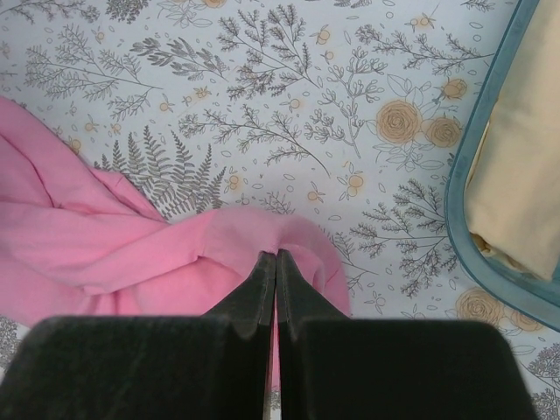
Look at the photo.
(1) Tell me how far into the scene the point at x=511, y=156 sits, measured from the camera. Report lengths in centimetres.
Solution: 24.3
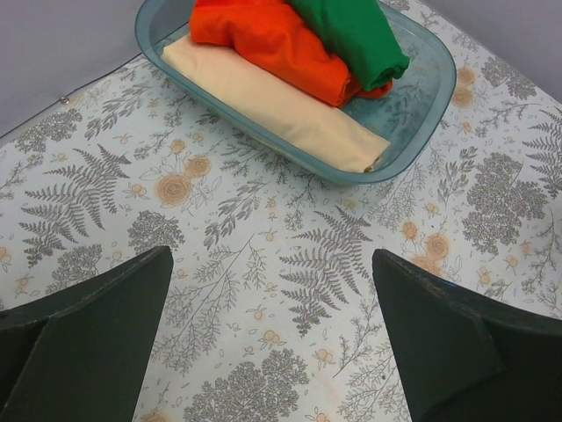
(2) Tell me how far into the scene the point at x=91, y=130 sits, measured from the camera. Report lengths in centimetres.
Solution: 42.3
